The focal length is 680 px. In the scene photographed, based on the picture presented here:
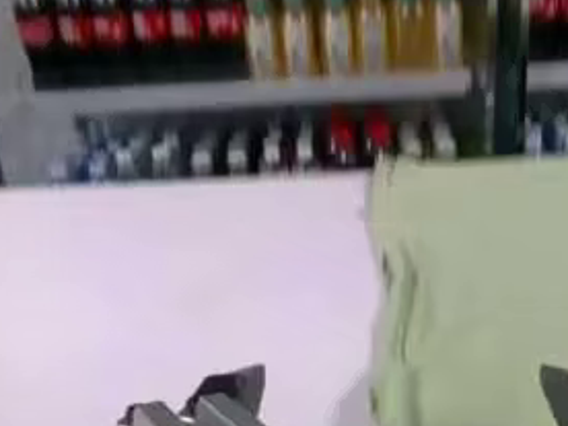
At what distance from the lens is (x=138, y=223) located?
0.594m

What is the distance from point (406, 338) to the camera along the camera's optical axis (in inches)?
15.90

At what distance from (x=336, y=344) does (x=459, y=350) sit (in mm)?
74

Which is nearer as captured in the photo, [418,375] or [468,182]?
[418,375]

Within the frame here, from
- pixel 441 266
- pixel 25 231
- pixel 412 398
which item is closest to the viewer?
pixel 412 398

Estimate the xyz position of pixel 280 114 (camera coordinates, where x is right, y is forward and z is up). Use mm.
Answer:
(-2, 1590, 228)

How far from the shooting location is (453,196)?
584 millimetres

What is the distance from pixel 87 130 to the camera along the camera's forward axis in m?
1.641

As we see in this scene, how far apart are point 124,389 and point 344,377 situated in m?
0.123

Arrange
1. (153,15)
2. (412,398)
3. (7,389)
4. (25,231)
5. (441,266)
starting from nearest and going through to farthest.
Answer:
(412,398)
(7,389)
(441,266)
(25,231)
(153,15)

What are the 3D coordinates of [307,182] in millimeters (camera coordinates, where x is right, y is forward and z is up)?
(24, 642, 29)

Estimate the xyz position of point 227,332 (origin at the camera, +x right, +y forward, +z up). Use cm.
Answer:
(-3.4, 43.3, -7.5)

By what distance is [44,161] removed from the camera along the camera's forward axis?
153.0 cm

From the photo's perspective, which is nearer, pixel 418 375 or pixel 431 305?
pixel 418 375

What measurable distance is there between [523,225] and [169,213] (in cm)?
30.0

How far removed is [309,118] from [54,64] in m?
0.537

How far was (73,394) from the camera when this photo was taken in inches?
15.54

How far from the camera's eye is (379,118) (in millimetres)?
1443

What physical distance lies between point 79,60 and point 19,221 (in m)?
0.822

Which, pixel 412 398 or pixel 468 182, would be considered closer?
pixel 412 398

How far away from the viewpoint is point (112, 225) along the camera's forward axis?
23.38 inches

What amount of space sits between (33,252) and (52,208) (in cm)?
8.3

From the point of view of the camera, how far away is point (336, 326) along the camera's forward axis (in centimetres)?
42.8
